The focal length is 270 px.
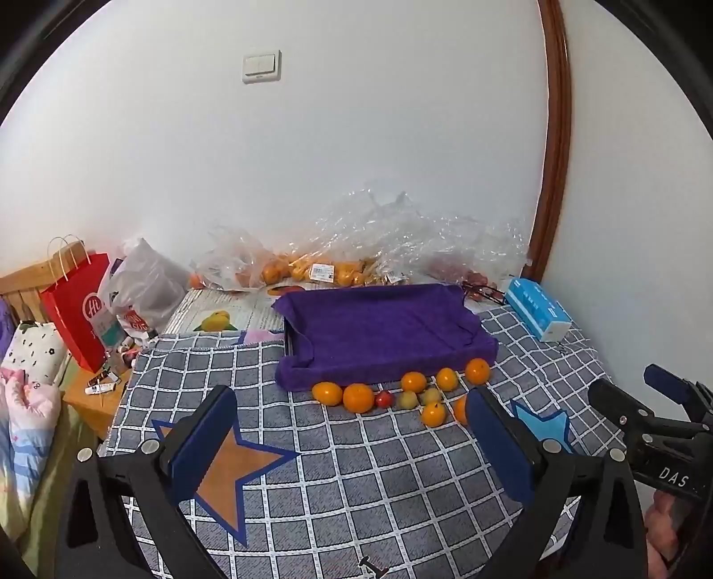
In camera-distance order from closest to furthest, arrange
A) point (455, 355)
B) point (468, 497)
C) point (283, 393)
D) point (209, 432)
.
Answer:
point (209, 432)
point (468, 497)
point (283, 393)
point (455, 355)

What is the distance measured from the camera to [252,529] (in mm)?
196

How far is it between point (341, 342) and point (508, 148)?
2.191 ft

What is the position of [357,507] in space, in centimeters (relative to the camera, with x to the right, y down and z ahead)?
(0.5, 20.4, 22.8)

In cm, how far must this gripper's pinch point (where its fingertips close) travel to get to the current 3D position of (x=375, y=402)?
23.2

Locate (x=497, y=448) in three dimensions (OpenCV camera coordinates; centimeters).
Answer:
(5.0, 4.8, 7.6)

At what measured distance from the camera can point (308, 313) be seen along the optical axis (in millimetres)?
501

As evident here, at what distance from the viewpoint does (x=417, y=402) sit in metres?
0.343

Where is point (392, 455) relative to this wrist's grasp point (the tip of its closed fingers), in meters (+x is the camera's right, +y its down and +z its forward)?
(0.047, 0.133, 0.152)

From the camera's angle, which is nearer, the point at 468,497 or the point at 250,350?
the point at 468,497

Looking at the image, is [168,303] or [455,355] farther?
[168,303]

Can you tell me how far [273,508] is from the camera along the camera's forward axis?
22.0 centimetres

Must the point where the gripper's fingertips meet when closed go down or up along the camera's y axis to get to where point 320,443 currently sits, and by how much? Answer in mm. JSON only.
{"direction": "down", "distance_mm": 123}

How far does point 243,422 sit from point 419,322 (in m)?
0.348

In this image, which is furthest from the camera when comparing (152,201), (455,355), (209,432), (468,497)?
(152,201)

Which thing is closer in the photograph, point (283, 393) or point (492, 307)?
point (283, 393)

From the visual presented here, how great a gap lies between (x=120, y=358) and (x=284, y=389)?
1.942 feet

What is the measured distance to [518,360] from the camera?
1.338 ft

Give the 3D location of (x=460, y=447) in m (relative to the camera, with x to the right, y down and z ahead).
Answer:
(0.132, 0.168, 0.286)

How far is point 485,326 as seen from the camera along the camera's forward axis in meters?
0.506

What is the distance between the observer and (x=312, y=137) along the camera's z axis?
1.722 ft

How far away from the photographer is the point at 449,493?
0.240 metres

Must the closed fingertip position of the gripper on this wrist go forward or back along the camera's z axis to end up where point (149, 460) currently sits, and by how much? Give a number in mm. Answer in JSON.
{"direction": "back", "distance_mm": 76}

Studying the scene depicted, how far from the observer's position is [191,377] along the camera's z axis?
1.180ft

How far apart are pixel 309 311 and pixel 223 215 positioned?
1.142ft

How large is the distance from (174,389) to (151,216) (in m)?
0.512

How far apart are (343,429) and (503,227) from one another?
0.625 meters
